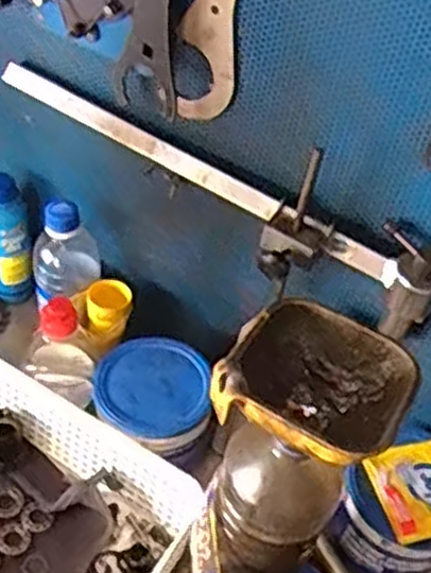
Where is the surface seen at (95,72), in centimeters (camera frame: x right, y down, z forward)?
(-9.6, -17.1, 64.6)

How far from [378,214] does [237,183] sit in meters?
0.110

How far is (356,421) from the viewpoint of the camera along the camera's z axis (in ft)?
1.544

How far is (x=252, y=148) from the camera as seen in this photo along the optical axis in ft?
2.096

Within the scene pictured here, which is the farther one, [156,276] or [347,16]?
[156,276]

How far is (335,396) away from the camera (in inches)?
18.89

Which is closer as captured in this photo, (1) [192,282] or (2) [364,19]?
(2) [364,19]

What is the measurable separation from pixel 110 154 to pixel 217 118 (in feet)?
0.435

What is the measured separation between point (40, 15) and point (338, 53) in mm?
238

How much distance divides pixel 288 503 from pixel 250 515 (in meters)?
0.024

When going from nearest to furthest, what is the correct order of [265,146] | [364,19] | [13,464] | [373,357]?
[373,357] < [364,19] < [265,146] < [13,464]

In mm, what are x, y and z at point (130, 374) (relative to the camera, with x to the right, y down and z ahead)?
(-75, 77, 715)

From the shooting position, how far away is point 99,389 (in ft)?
2.296

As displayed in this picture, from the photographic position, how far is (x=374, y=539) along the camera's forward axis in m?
0.652

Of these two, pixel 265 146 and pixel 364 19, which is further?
pixel 265 146

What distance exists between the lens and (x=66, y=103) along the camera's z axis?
68.4 cm

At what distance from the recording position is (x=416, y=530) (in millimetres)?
634

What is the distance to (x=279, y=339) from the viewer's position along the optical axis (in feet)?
1.572

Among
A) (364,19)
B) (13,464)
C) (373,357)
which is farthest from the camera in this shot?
(13,464)

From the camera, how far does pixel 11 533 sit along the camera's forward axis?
2.196 ft

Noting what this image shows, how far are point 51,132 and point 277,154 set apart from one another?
22.9 cm

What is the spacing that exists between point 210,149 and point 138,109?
2.60 inches

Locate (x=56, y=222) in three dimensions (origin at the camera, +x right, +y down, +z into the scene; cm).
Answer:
(-14.3, -5.8, 73.0)
